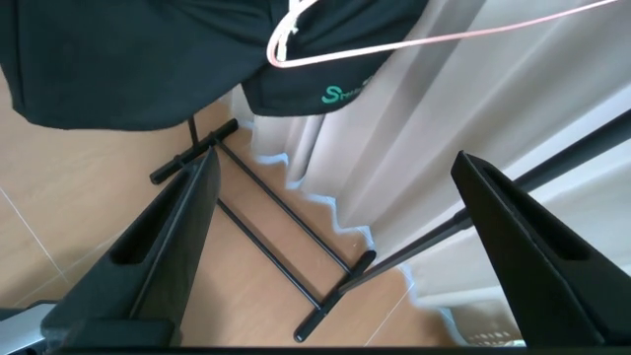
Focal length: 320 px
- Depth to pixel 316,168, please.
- 1043 millimetres
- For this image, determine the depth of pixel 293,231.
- 1194 millimetres
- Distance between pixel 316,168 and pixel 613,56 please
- 762 millimetres
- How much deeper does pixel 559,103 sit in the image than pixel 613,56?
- 72 millimetres
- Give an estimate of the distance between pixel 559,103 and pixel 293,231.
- 913 millimetres
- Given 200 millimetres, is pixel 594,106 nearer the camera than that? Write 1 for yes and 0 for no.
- 0
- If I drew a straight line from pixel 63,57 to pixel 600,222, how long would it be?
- 827 millimetres
